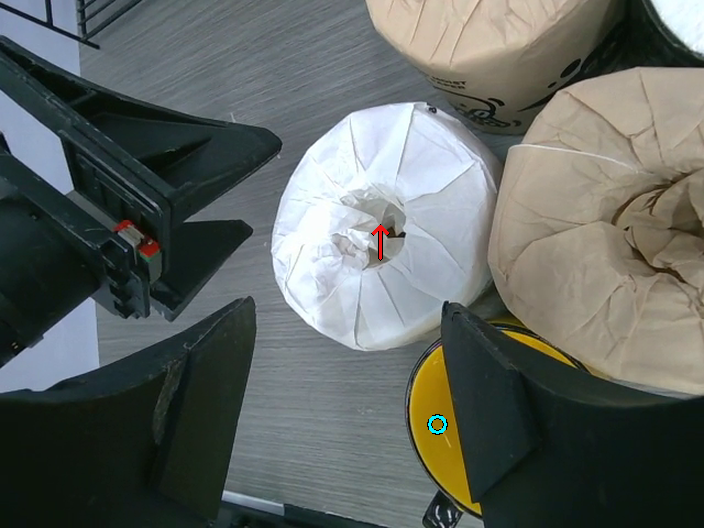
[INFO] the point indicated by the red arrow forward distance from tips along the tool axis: 6.4 centimetres
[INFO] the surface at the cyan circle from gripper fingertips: 9.3 centimetres
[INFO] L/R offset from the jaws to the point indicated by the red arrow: right by 1.5 centimetres
